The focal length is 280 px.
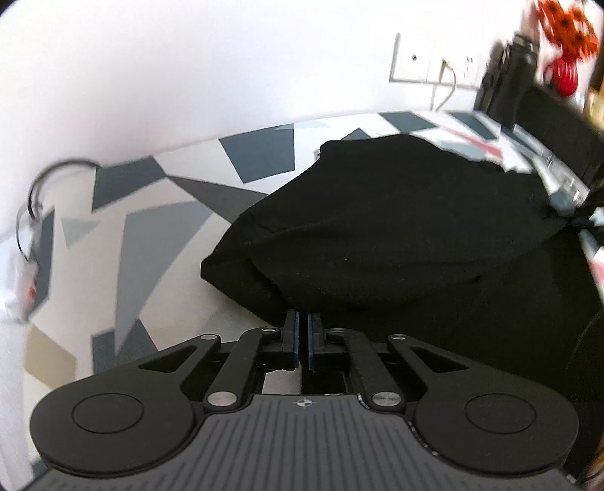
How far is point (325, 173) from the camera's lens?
29.4 cm

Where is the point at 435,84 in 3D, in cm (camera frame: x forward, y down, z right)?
(43.0, -32.0, 25.4)

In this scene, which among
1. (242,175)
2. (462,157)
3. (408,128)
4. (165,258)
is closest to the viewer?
(165,258)

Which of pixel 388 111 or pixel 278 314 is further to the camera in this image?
pixel 388 111

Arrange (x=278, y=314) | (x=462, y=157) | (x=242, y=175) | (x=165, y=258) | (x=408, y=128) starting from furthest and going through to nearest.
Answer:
1. (x=408, y=128)
2. (x=462, y=157)
3. (x=242, y=175)
4. (x=165, y=258)
5. (x=278, y=314)

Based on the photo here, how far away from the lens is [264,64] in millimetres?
308

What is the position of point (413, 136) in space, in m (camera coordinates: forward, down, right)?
(0.356, -0.161, 0.155)

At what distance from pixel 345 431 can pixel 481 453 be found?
0.030 m

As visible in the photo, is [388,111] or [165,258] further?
[388,111]

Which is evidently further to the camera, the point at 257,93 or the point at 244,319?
the point at 257,93

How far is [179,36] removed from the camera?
23.4 cm

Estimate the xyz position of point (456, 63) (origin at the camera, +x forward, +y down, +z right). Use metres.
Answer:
(0.403, -0.368, 0.301)

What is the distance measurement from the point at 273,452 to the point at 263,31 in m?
0.390

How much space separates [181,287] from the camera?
0.214 metres

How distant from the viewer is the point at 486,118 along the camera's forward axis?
501 millimetres

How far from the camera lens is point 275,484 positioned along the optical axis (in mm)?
36

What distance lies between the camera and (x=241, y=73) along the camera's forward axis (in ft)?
1.005

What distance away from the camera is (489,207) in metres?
0.283

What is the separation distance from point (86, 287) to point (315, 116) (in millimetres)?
380

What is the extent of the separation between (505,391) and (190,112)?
0.396 m

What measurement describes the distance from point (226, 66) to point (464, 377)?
0.378m

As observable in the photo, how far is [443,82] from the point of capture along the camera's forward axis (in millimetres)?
433

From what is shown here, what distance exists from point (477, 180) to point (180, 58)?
40.2cm
